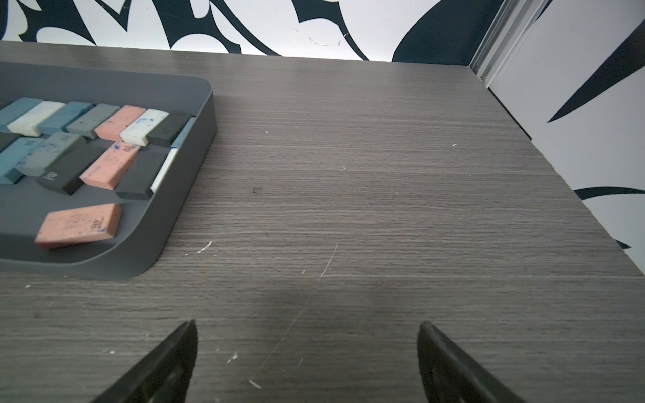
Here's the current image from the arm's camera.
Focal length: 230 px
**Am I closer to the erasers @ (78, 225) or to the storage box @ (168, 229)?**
storage box

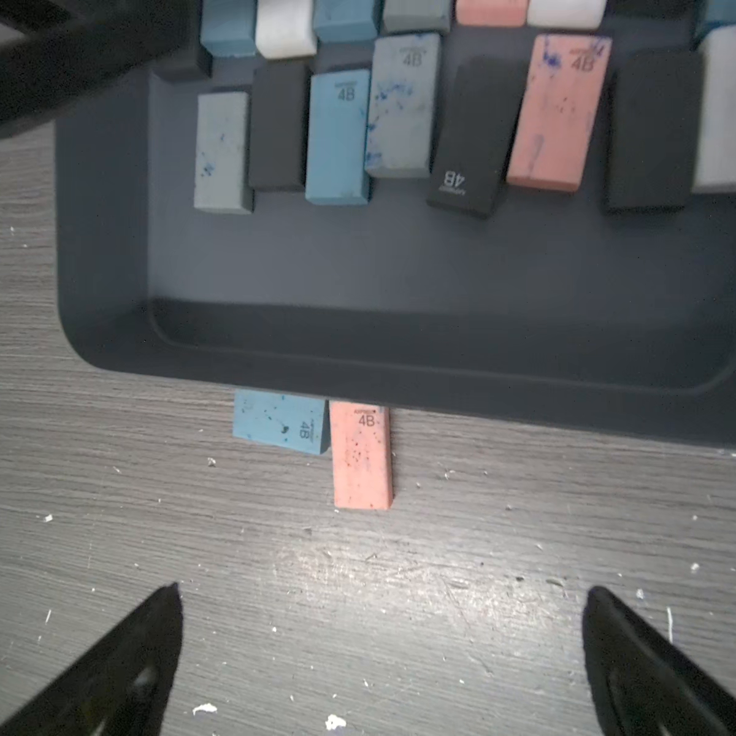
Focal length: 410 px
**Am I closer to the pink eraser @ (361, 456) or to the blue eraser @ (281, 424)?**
pink eraser

